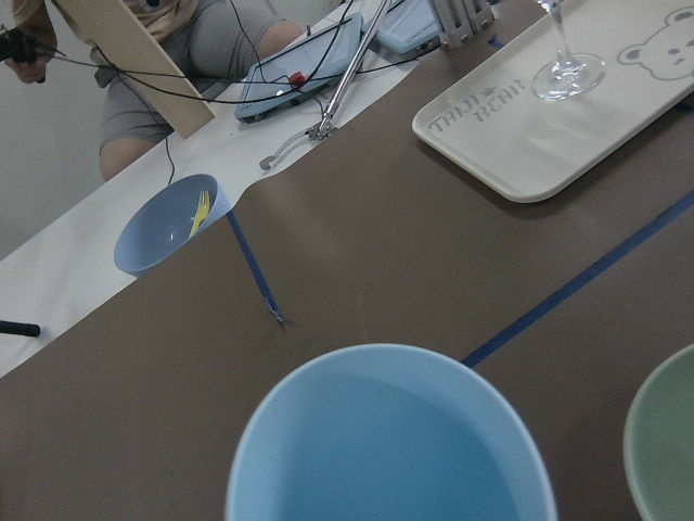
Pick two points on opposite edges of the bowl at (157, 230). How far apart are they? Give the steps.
Physical span ≈ 19.3 cm
Edges: (114, 260), (218, 183)
Apparent span = √((218 − 114)² + (260 − 183)²) = 129 px
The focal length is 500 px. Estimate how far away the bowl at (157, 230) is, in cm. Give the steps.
Depth = focal length × physical span / apparent span = 500 × 19.3 / 129 = 74.8 cm
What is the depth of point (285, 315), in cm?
49.8
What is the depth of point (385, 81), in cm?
89.6
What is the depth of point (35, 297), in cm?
102.4
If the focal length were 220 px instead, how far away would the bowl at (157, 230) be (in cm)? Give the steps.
Depth = focal length × physical span / apparent span = 220 × 19.3 / 129 = 32.9 cm
